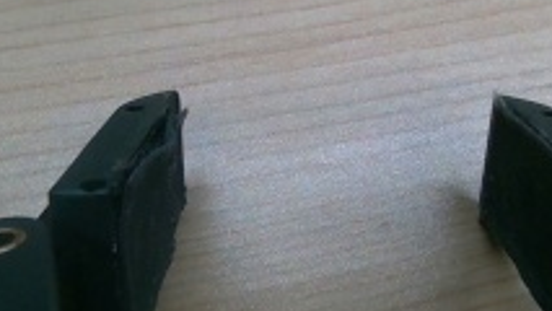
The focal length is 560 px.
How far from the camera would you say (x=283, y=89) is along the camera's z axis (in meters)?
0.120

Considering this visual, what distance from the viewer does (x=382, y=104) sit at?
0.119 metres

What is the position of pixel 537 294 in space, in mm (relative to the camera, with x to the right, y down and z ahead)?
(37, 19, 80)

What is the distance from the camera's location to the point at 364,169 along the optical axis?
113 mm

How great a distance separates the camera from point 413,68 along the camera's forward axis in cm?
12.2

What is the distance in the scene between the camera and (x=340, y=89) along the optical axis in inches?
4.73

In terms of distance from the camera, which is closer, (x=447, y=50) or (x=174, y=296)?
(x=174, y=296)

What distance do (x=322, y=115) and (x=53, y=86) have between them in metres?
0.058

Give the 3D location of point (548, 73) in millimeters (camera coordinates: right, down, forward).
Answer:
(60, -18, 121)

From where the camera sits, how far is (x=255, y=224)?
0.108 meters

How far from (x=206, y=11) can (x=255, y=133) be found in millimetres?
34

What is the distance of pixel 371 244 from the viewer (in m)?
0.108

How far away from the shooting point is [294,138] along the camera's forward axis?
4.54 inches

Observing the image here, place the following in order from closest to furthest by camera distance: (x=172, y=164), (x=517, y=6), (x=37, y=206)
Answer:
(x=172, y=164)
(x=37, y=206)
(x=517, y=6)

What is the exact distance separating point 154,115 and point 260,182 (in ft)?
0.108

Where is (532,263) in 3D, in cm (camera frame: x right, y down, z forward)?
(3.7, 1.5, 8.1)

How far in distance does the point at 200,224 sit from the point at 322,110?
0.034m

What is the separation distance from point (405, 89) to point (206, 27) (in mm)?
47

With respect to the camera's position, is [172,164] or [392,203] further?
[392,203]

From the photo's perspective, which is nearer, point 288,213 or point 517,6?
point 288,213

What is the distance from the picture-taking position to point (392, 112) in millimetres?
118

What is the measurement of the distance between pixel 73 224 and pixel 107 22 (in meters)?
0.074

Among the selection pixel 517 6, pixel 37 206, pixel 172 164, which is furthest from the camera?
pixel 517 6
